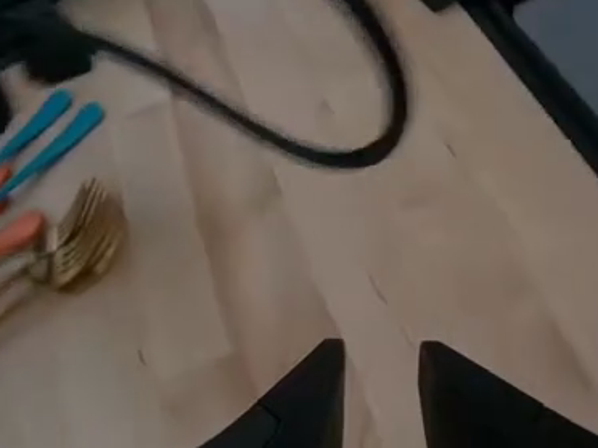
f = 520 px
1. my fingertips and the slim teal handle near (87,121): how far apart? Roughly is fine.
32 centimeters
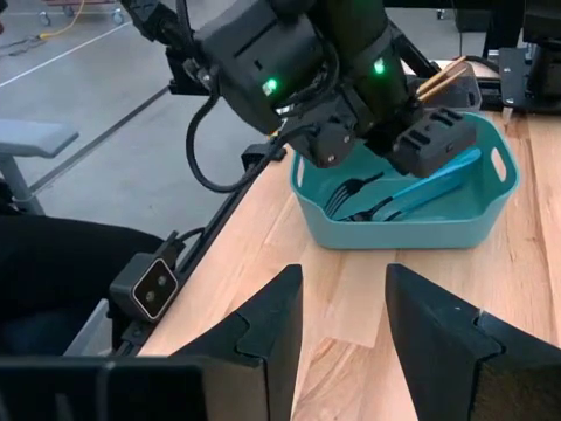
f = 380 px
2. my fingertips and the teal tray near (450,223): how far apart? Roughly is fine.
25 centimeters
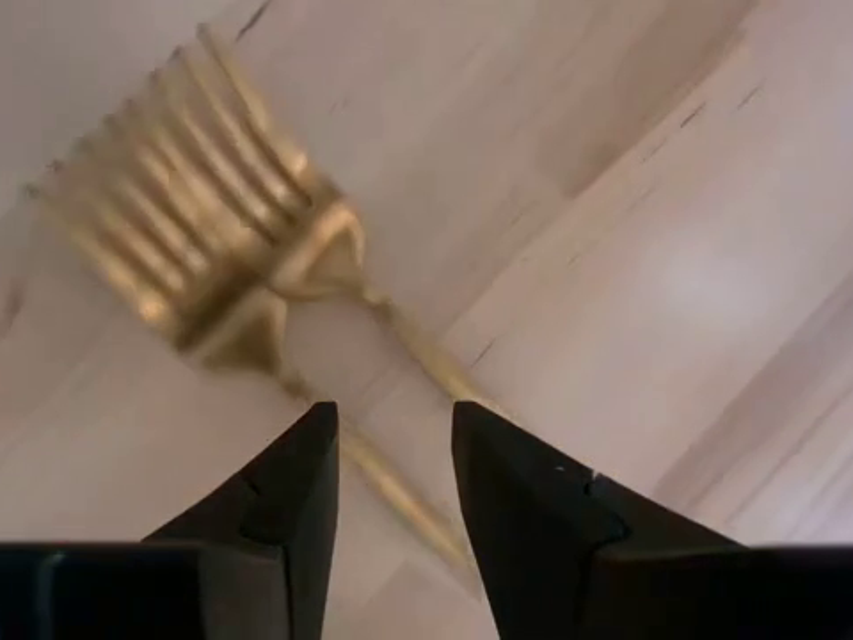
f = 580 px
3. my fingertips and the gold fork near (182,203): how far apart? Roughly is fine.
7 centimeters
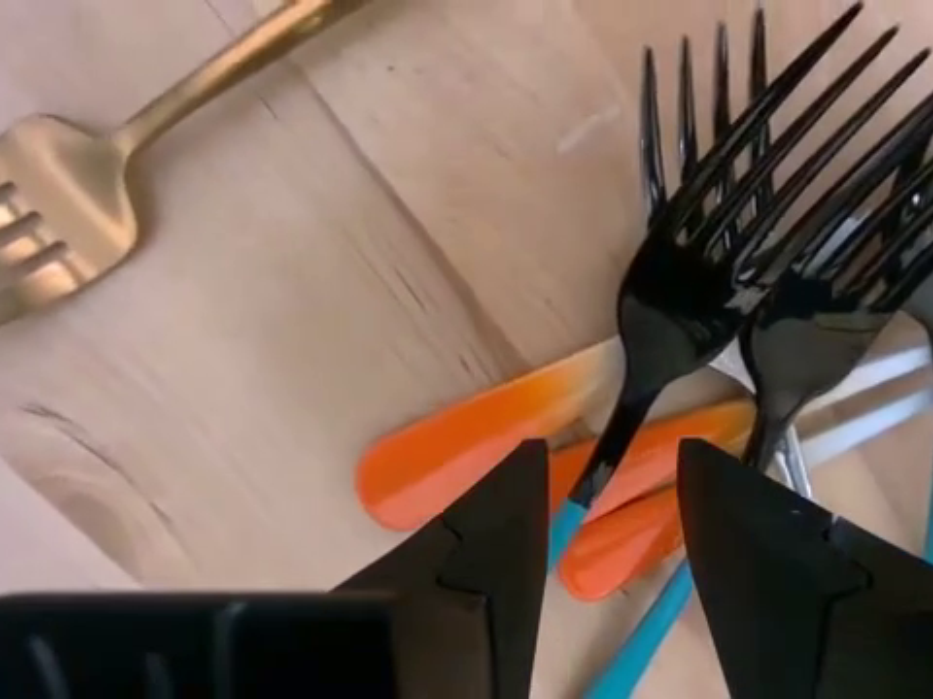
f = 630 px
4. my fingertips and the gold fork: how far apart? Roughly is fine.
11 centimeters
